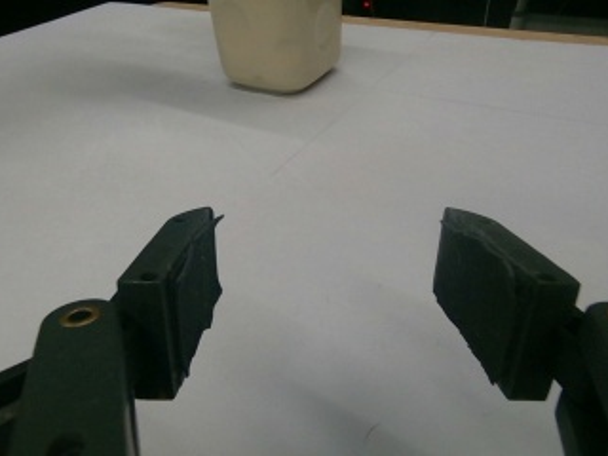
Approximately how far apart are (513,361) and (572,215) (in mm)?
148

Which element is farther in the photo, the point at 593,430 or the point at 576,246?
the point at 576,246

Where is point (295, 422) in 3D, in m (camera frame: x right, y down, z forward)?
(-0.003, 0.061, 0.128)

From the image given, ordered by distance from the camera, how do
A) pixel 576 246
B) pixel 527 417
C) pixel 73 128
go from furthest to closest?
pixel 73 128 > pixel 576 246 > pixel 527 417

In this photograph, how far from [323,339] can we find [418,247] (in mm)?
62

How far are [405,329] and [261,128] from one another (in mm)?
176

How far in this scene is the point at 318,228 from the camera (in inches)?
7.74

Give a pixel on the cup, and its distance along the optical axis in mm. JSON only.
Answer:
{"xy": [276, 44], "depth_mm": 284}

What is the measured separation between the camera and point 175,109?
31.1cm

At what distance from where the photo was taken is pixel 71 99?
341 millimetres

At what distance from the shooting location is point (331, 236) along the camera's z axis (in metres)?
0.191

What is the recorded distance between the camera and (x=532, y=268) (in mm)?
72

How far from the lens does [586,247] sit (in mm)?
175

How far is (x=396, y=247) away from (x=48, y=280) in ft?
0.513

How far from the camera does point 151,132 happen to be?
0.936ft

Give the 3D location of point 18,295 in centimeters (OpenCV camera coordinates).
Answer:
(-12.5, 2.9, 17.6)

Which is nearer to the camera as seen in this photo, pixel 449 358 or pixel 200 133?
pixel 449 358

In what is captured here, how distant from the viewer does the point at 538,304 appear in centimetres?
7.0
